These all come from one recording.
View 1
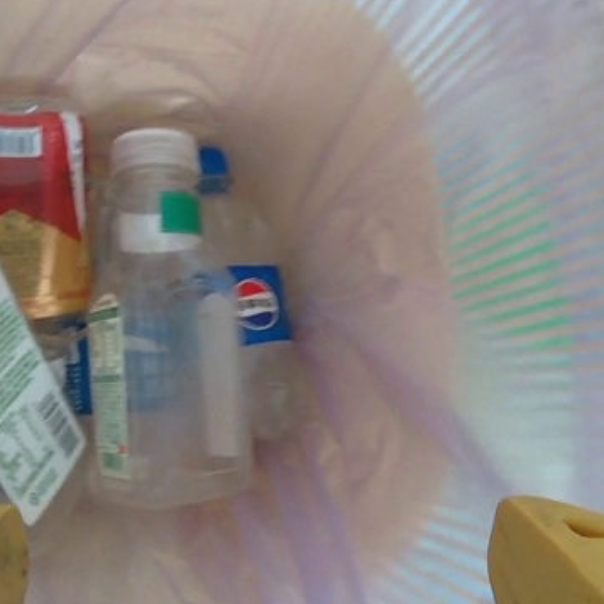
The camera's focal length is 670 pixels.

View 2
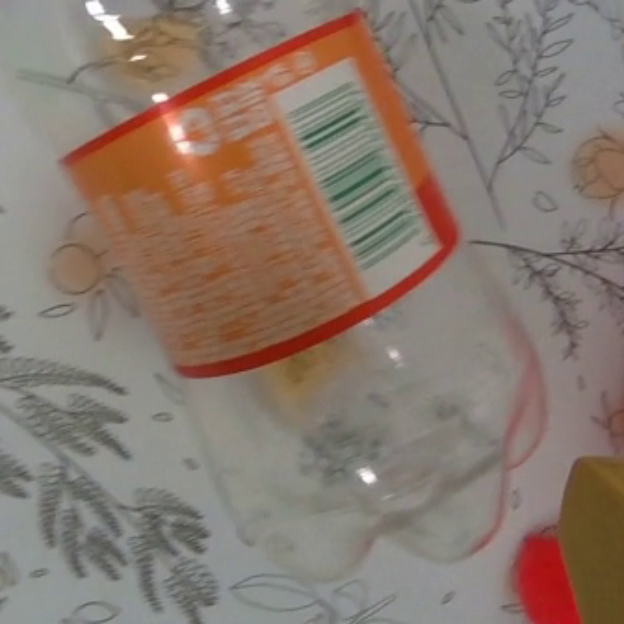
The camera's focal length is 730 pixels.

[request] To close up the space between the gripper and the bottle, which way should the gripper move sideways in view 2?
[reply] left
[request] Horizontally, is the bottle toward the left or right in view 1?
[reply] left
